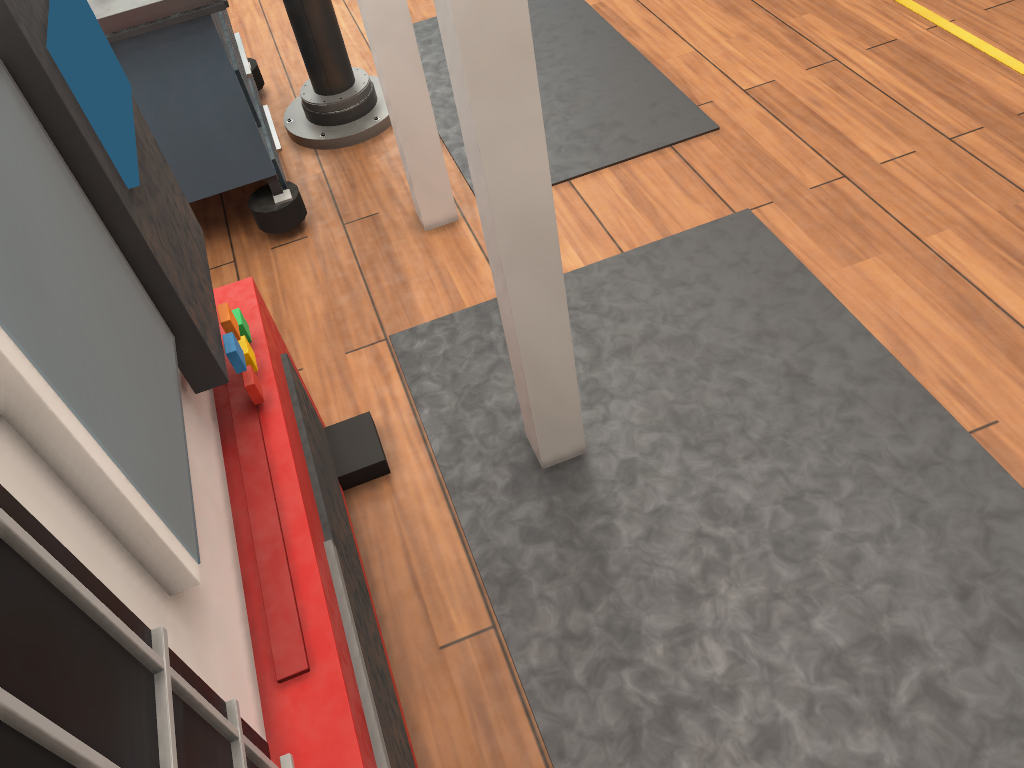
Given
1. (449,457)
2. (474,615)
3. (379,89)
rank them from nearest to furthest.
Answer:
1. (474,615)
2. (449,457)
3. (379,89)

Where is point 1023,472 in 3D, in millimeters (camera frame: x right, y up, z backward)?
(1169, -202, -1935)

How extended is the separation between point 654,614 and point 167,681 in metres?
1.215

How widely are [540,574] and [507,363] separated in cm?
67.3

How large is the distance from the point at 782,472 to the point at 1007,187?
1.318 m

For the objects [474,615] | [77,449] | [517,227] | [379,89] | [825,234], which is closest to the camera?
[77,449]

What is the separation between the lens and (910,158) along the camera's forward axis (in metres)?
2.744

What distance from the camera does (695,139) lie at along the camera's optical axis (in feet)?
9.799

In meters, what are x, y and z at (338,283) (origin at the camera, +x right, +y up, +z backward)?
(-0.562, 0.326, -2.742)

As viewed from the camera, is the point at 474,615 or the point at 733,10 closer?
the point at 474,615

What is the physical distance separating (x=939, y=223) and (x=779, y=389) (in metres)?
0.837

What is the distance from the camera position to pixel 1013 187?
8.465ft

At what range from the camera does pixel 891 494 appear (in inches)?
76.10

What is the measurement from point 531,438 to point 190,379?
919 millimetres

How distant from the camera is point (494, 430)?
2.226 meters

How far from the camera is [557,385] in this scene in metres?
1.921

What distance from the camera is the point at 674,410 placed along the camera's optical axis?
218.4 cm

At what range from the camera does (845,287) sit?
2403mm

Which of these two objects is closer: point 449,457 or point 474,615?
point 474,615

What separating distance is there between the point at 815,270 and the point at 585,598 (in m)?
1.233

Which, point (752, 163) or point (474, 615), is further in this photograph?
point (752, 163)

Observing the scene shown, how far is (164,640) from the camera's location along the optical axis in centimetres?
84.2

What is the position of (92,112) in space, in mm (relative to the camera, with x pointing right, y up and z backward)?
(-572, 370, -1155)
